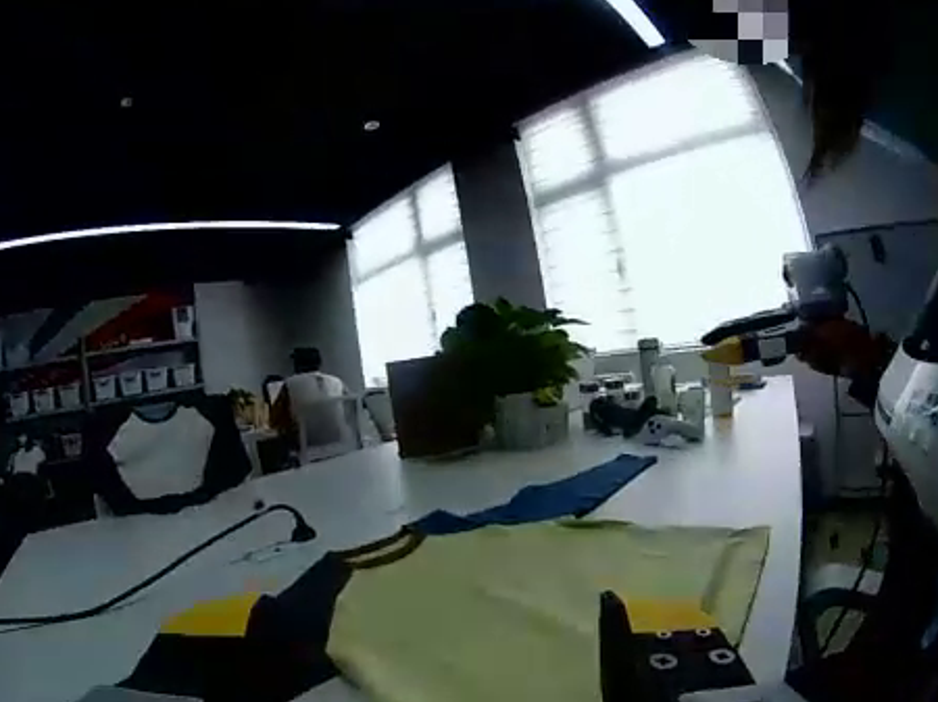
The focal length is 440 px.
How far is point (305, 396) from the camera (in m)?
2.884
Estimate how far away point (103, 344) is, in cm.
393.4
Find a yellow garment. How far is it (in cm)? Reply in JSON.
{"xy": [465, 638], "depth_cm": 31.0}
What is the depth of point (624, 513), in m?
0.515
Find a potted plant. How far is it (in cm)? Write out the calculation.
Location: (507, 351)
Opposite edges: (442, 355), (562, 387)
Size in the image = √((562 − 442)² + (387 − 355)²) = 124 px
Actual size ≈ 32.5 cm
Distance = focal length × actual size / size in the image = 440 × 32.5 / 124 = 115.3 cm
